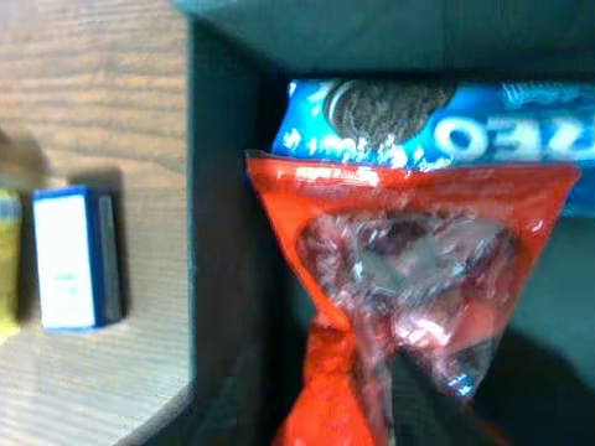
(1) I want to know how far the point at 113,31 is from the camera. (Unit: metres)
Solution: 0.24 m
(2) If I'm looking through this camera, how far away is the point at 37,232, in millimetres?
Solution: 226 mm
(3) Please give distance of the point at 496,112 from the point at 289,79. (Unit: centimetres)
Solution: 8 cm
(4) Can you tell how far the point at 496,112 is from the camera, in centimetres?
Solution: 13 cm
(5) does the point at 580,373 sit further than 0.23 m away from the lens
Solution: No
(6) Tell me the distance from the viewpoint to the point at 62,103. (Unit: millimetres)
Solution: 251 mm
